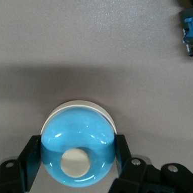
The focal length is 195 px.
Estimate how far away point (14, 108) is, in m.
0.172
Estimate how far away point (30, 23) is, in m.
0.161
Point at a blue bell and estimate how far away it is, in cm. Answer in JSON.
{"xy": [78, 151], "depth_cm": 12.6}
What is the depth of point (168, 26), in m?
0.160
